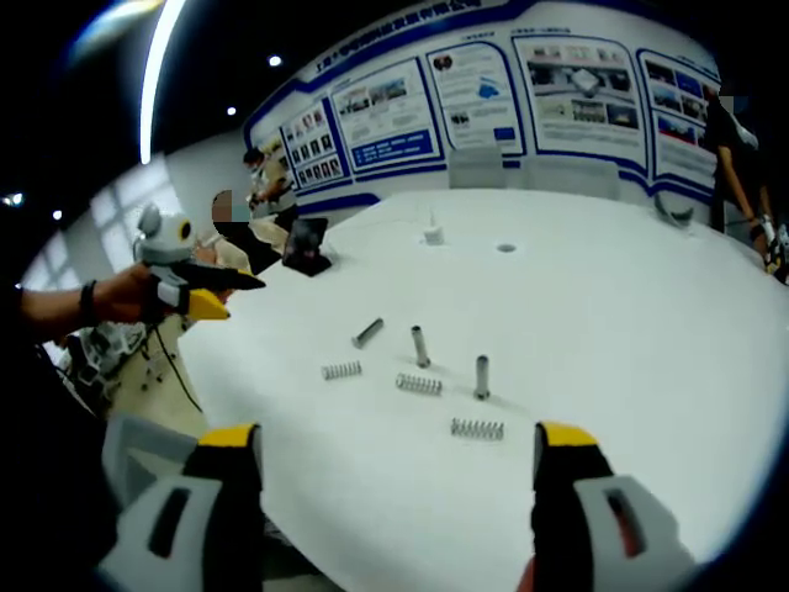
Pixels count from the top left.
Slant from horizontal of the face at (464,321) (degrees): 0
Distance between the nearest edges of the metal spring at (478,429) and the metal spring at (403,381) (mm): 45
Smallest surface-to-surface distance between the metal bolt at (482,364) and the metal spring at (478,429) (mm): 27
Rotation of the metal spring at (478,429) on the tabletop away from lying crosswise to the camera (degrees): 19
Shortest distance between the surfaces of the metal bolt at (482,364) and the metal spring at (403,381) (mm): 37
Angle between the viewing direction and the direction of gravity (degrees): 58
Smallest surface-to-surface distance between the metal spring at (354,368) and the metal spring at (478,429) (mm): 142
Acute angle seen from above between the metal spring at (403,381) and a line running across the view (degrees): 24
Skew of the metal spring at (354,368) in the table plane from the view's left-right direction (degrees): 5
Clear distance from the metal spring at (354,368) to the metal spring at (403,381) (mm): 54
